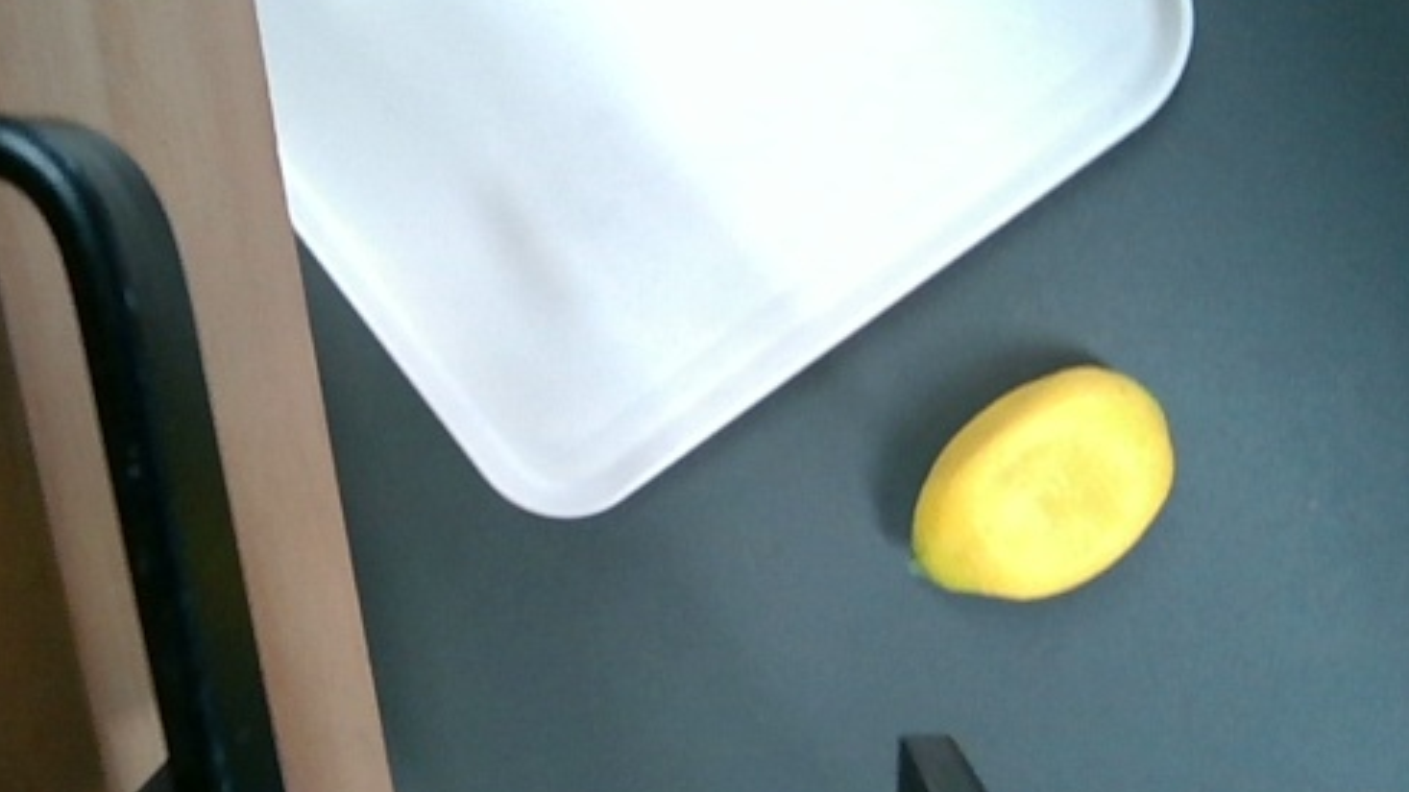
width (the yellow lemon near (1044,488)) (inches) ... 3.3
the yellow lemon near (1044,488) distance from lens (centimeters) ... 33.0
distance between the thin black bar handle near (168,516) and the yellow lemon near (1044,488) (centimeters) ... 27.4
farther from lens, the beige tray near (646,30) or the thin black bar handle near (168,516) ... beige tray
